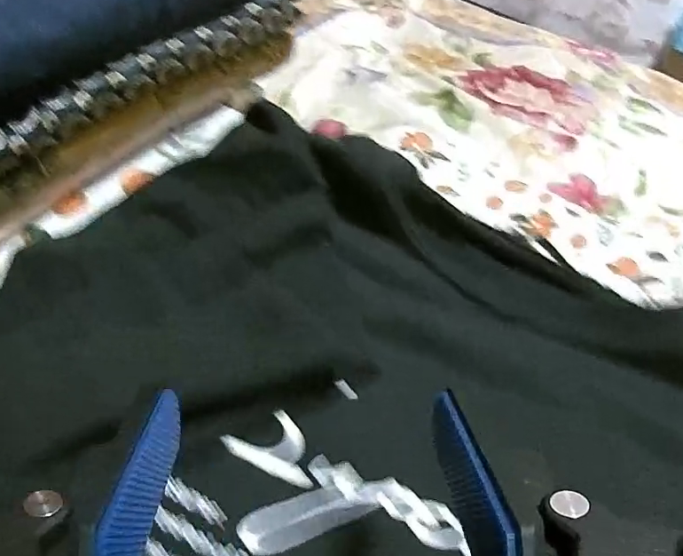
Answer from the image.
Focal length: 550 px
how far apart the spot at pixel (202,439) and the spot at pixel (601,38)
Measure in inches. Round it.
74 in
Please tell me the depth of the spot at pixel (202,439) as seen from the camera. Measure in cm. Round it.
19 cm
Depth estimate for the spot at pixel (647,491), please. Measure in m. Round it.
0.17 m
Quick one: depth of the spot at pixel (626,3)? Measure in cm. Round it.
145 cm
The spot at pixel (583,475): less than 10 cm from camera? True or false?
False
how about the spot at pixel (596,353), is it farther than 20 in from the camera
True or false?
False
